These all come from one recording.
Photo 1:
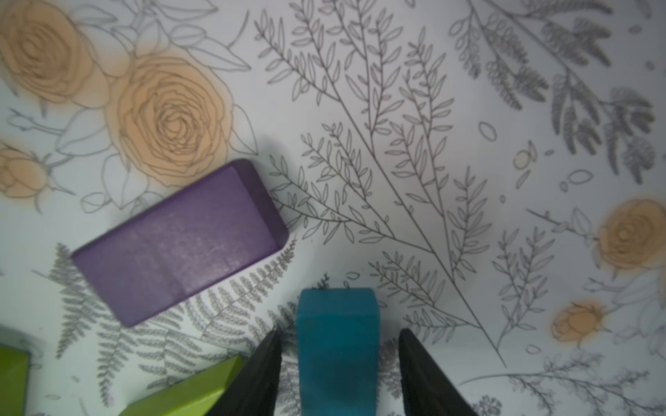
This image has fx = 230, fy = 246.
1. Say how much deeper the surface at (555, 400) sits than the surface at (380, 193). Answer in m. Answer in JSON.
{"result_m": 0.025}
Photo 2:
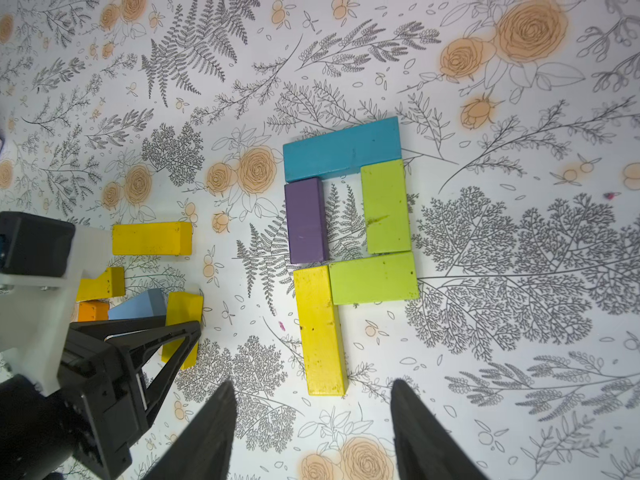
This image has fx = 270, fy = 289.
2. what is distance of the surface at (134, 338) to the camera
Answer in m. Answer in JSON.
{"result_m": 0.182}
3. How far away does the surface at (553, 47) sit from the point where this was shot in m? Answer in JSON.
{"result_m": 0.181}
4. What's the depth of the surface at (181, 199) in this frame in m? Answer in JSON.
{"result_m": 0.265}
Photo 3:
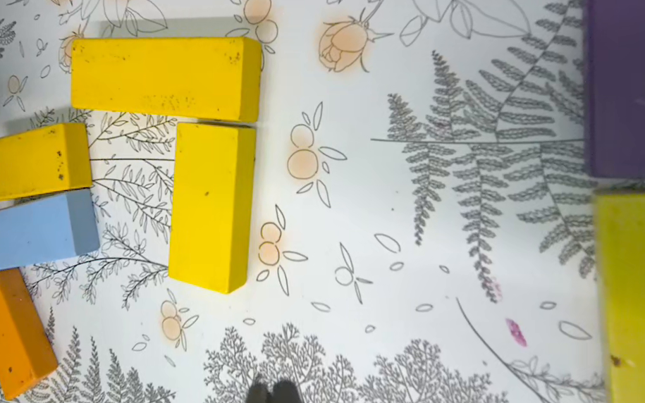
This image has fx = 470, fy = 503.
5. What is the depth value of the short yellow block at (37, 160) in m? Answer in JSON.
{"result_m": 0.213}
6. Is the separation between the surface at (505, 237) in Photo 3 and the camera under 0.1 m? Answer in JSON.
{"result": false}
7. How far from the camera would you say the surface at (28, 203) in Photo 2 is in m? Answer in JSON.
{"result_m": 0.342}
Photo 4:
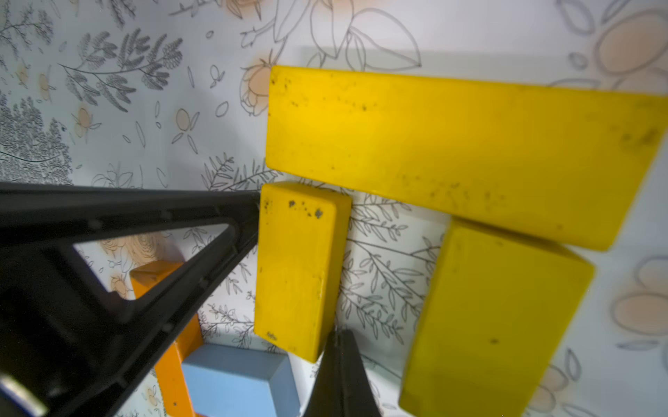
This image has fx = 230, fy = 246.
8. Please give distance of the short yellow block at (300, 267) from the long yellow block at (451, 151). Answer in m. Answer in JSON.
{"result_m": 0.057}
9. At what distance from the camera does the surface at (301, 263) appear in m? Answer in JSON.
{"result_m": 0.081}
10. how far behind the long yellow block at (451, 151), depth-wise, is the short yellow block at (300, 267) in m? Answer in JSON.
{"result_m": 0.023}
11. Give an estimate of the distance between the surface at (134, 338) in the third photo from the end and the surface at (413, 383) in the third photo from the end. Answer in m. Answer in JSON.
{"result_m": 0.199}
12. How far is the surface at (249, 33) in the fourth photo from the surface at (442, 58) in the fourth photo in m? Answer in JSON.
{"result_m": 0.073}
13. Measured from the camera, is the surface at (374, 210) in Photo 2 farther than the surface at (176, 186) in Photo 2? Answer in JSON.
{"result": false}
